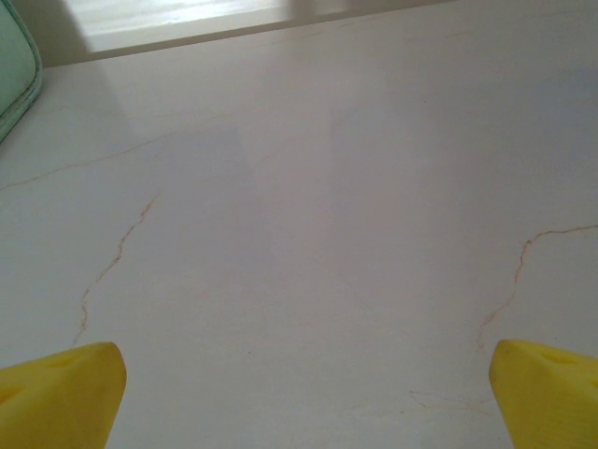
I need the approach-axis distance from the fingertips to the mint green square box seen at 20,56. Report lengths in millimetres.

265

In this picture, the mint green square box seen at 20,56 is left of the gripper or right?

left

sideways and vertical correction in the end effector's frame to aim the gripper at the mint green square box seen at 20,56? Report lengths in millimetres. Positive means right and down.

-238, -66

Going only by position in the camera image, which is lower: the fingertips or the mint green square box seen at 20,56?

the fingertips

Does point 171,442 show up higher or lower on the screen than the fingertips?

lower

